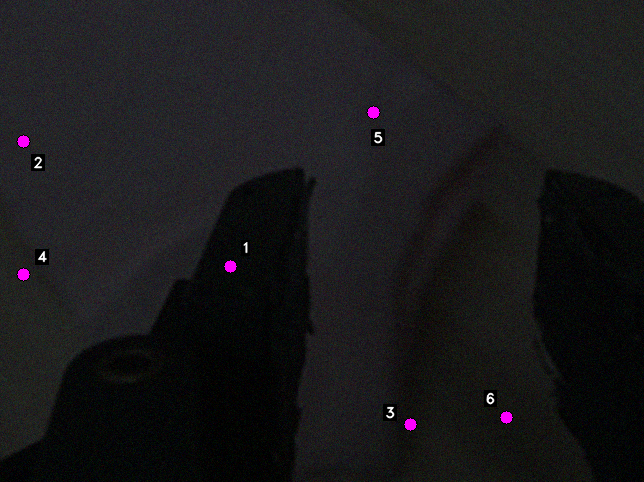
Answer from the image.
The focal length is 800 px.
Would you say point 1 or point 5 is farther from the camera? point 5
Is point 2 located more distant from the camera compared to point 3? Yes.
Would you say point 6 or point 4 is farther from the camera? point 4
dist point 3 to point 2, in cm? 10.4
